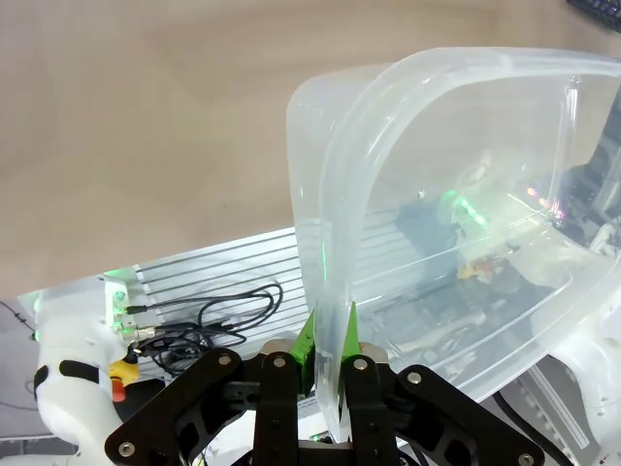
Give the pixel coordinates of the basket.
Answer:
(437, 194)

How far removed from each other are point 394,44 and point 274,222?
0.224 meters

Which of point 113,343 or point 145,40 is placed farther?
point 113,343

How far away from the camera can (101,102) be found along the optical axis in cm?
23.3

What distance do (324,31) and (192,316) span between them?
21.16 inches

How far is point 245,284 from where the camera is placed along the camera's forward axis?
64.0 cm

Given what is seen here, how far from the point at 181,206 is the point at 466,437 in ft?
1.014

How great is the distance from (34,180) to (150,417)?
27.7 centimetres

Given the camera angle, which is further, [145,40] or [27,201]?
[27,201]

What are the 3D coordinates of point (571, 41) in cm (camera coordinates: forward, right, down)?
(35.2, 38.4, -28.9)

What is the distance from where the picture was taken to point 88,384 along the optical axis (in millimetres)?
354

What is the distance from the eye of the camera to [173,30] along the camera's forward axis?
0.221m

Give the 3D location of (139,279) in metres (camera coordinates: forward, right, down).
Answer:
(0.530, -0.283, 0.068)

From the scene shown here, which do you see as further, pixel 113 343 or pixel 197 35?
pixel 113 343

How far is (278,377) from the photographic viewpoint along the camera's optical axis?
10.4 centimetres

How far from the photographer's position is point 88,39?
0.644ft

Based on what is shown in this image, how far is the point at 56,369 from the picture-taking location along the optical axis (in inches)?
13.49

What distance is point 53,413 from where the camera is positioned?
30.7 cm
